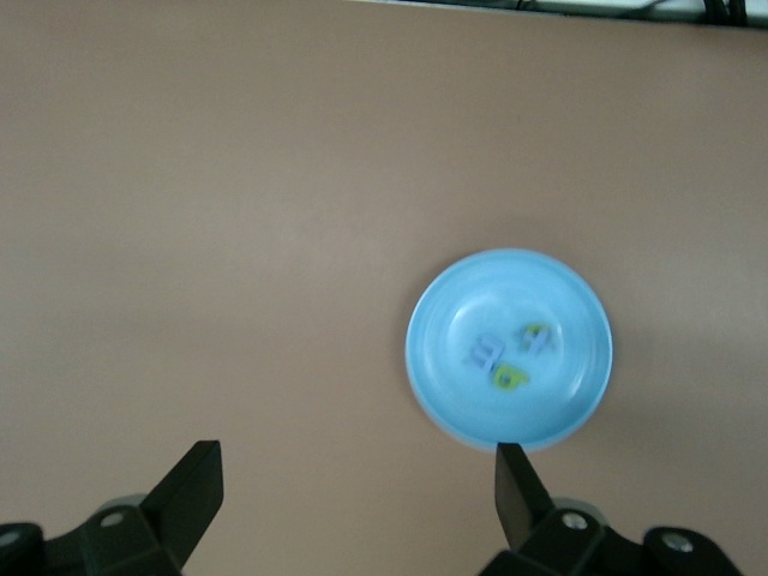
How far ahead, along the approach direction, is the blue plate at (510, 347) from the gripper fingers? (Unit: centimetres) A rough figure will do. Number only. 31
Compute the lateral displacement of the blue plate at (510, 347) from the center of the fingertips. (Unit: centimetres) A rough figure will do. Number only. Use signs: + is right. 14
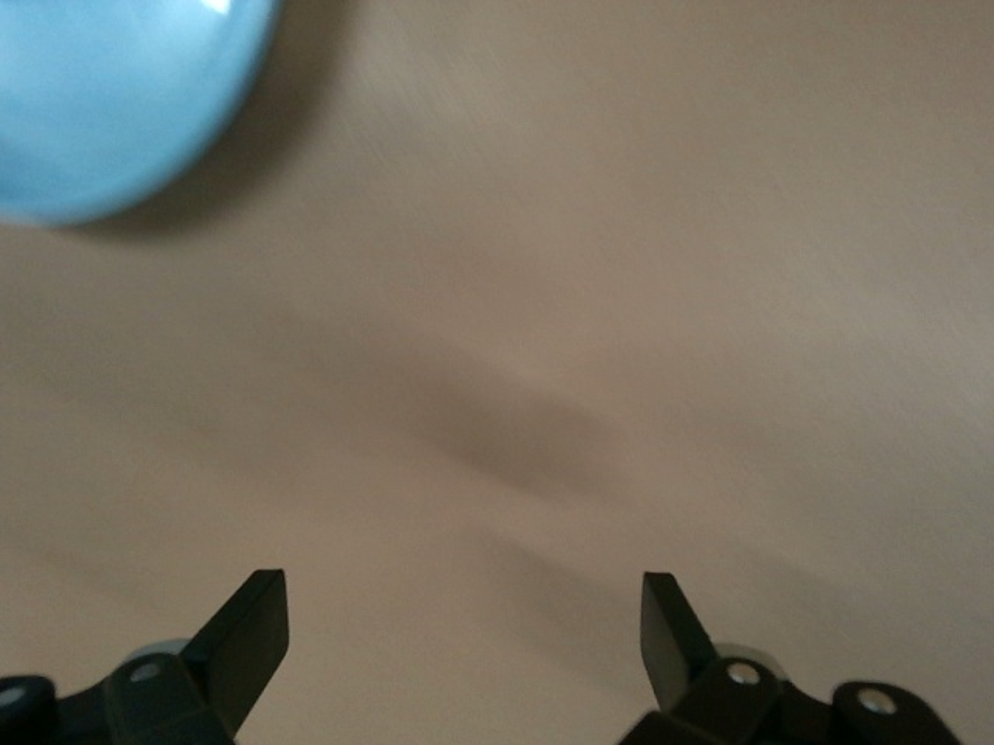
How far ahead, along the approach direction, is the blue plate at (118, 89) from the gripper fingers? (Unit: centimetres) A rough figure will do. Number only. 5
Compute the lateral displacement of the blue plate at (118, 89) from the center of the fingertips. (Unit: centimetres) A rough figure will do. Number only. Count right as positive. -12
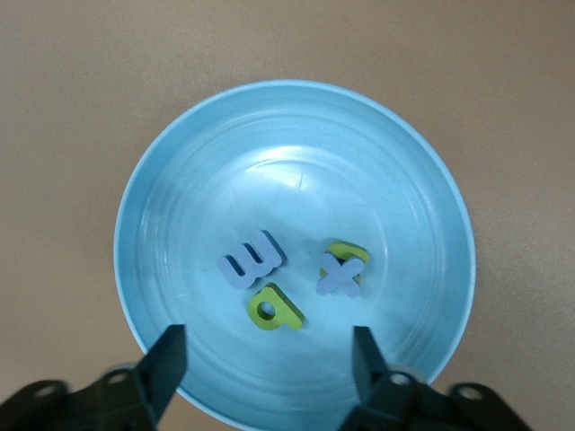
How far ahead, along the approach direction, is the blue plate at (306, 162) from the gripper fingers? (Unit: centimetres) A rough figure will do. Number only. 4
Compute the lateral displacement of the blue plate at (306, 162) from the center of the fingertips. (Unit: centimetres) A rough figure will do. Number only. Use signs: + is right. 2
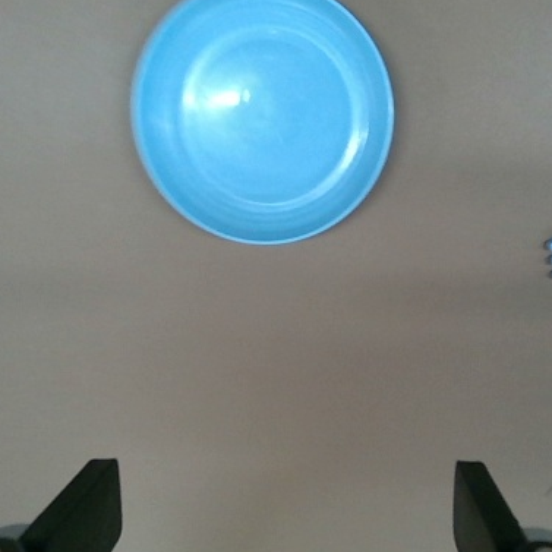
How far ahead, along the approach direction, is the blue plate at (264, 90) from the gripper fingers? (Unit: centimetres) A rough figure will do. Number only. 30
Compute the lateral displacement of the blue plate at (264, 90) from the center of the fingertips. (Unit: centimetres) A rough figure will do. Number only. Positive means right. -4
